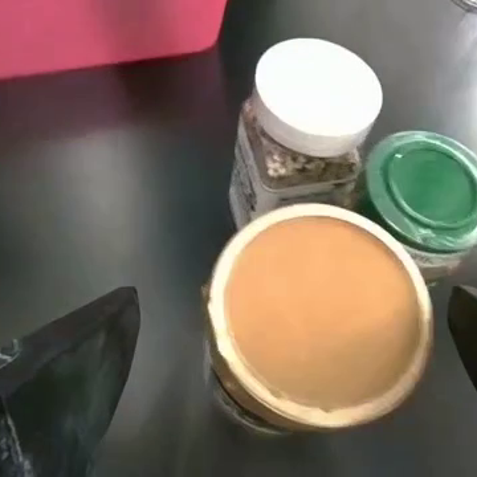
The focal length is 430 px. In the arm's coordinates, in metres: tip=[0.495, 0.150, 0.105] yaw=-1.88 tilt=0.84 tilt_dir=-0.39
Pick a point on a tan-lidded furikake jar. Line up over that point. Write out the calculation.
Tan-lidded furikake jar: pixel (318, 318)
Spot straight below the gripper: (304, 310)
Offset right in the picture: about 0.004 m
Offset up in the picture: about -0.002 m
Picture right, in the arm's axes = (cos(yaw), sin(yaw)) = (cos(-1.88), sin(-1.88)) = (-0.304, -0.953)
Picture up, in the arm's axes = (-sin(yaw), cos(yaw)) = (0.953, -0.304)
Move = offset right * picture right + offset up * picture up = 0.004 * (-0.304, -0.953) + (-0.002) * (0.953, -0.304) = (-0.003, -0.003) m
New position = tip + move = (0.495, 0.150) + (-0.003, -0.003) = (0.492, 0.147) m
Length of the move = sqrt((-0.003)^2 + (-0.003)^2) = 0.004 m
Lined up to begin with (within 0.02 m)? 0.004 < 0.02, so yes
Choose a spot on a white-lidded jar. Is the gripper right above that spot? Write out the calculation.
White-lidded jar: pixel (306, 126)
Spot straight below the gripper: (304, 310)
Offset right in the picture: about 0.004 m
Offset up in the picture: about 0.063 m
Picture right, in the arm's axes = (cos(yaw), sin(yaw)) = (cos(-1.88), sin(-1.88)) = (-0.304, -0.953)
Picture up, in the arm's axes = (-sin(yaw), cos(yaw)) = (0.953, -0.304)
Move = offset right * picture right + offset up * picture up = 0.004 * (-0.304, -0.953) + 0.063 * (0.953, -0.304) = (0.059, -0.023) m
New position = tip + move = (0.495, 0.150) + (0.059, -0.023) = (0.554, 0.127) m
Length of the move = sqrt(0.059^2 + (-0.023)^2) = 0.063 m
Lined up (within 0.02 m)? 0.063 >= 0.02, so no
